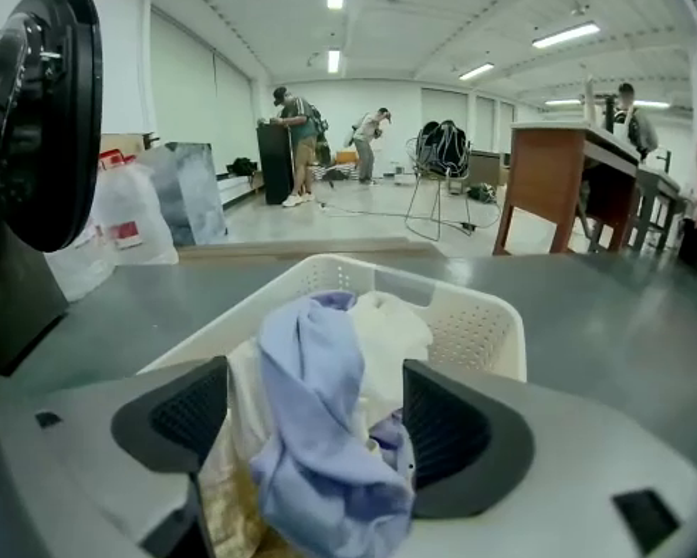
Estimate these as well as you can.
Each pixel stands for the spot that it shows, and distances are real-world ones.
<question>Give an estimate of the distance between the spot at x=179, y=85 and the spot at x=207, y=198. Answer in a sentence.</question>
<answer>The direct distance between the spot at x=179, y=85 and the spot at x=207, y=198 works out to 1.84 meters.</answer>
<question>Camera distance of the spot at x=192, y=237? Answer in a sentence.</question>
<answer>Looking through the camera, the spot at x=192, y=237 is about 1.24 meters away.</answer>
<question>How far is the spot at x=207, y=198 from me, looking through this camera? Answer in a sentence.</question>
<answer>Seen from the camera, the spot at x=207, y=198 lies at a depth of 1.41 meters.</answer>
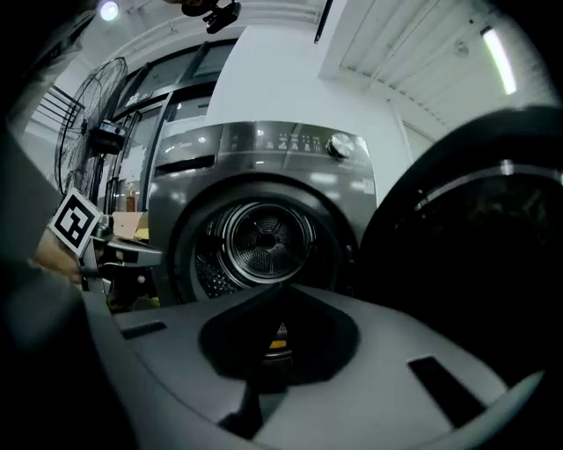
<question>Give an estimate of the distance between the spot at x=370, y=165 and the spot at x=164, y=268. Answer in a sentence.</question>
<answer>The direct distance between the spot at x=370, y=165 and the spot at x=164, y=268 works out to 0.60 meters.</answer>
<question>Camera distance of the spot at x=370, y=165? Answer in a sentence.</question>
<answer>Looking through the camera, the spot at x=370, y=165 is about 0.31 meters away.</answer>
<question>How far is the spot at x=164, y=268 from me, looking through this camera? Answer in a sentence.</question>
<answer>Seen from the camera, the spot at x=164, y=268 lies at a depth of 0.25 meters.</answer>
